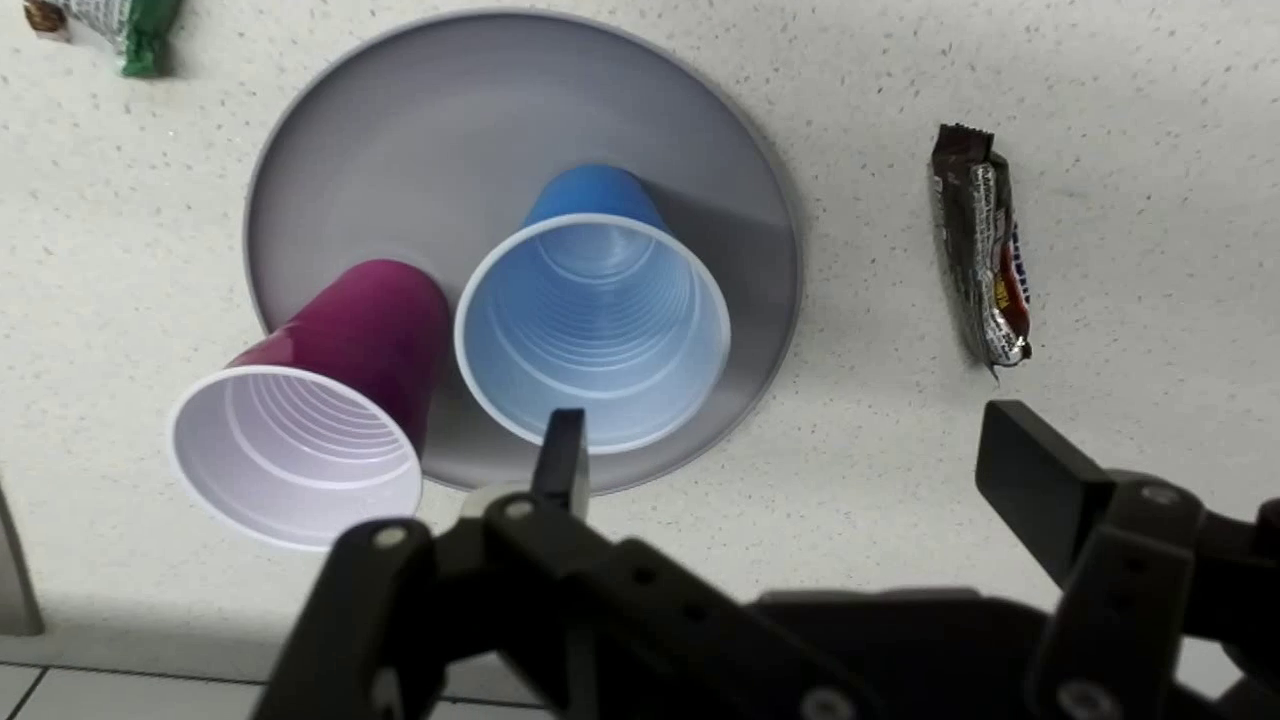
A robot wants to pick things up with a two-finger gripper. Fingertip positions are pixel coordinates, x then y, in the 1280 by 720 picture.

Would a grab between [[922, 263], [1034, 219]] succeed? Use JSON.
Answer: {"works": true}

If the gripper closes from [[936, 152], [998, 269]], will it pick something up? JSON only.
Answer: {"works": false, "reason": "too_narrow"}

